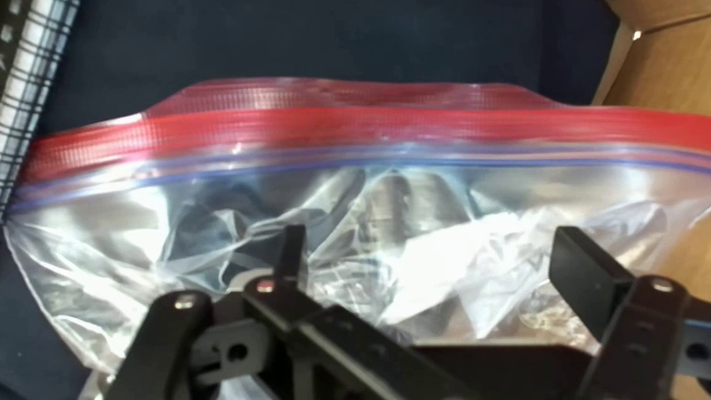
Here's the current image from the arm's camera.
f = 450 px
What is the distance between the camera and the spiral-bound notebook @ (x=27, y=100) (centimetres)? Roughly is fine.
14 centimetres
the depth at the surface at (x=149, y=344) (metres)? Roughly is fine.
0.09 metres
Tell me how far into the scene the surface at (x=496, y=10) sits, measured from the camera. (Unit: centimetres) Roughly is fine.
19 centimetres
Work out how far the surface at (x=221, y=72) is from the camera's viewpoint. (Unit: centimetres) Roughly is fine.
16 centimetres
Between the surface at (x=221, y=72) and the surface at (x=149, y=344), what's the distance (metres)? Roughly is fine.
0.10 metres
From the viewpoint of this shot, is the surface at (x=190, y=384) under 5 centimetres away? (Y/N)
N
